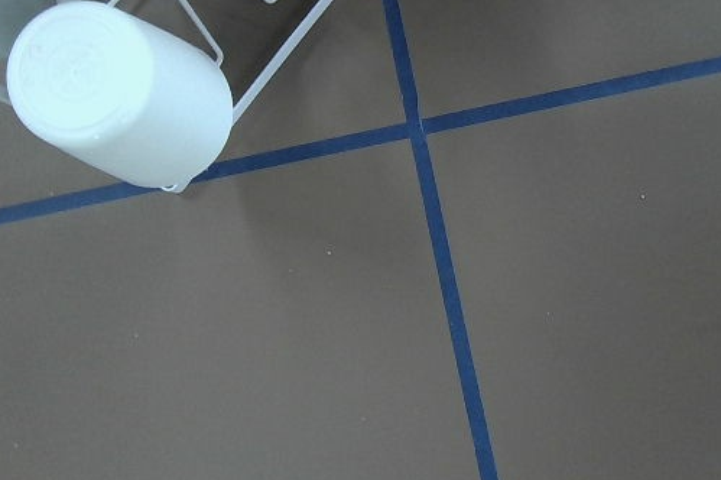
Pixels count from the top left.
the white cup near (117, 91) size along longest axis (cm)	9.9
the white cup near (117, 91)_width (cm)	6.2
